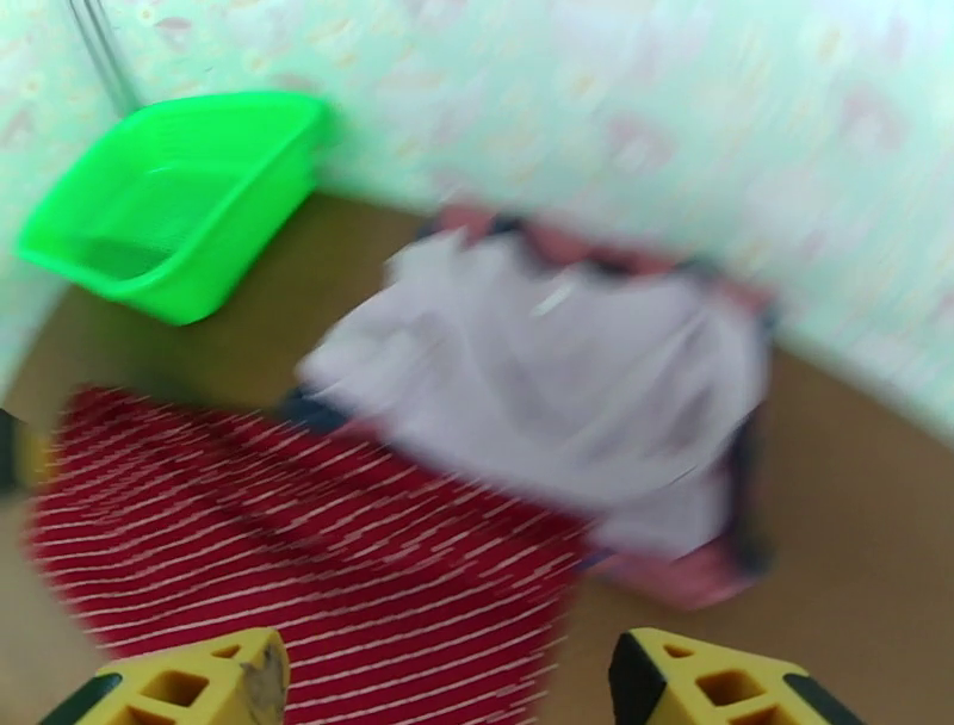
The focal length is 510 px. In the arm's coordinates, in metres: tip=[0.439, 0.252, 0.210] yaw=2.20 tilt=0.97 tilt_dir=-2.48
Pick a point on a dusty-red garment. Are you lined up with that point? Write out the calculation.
Dusty-red garment: pixel (412, 587)
Where the gripper would land if lowered straight down: (487, 646)
Offset right in the picture ≈ -0.043 m
Offset up in the picture ≈ 0.036 m
Picture right, in the arm's axes = (cos(yaw), sin(yaw)) = (cos(2.20), sin(2.20)) = (-0.589, 0.808)
Picture up, in the arm's axes = (-sin(yaw), cos(yaw)) = (-0.808, -0.589)
Move = offset right * picture right + offset up * picture up = -0.043 * (-0.589, 0.808) + 0.036 * (-0.808, -0.589) = (-0.004, -0.056) m
Goal = tip + move = (0.439, 0.252) + (-0.004, -0.056) = (0.435, 0.196) m
Distance to move = sqrt((-0.004)^2 + (-0.056)^2) = 0.056 m
Lined up (within 0.02 m)? 0.056 >= 0.02, so no
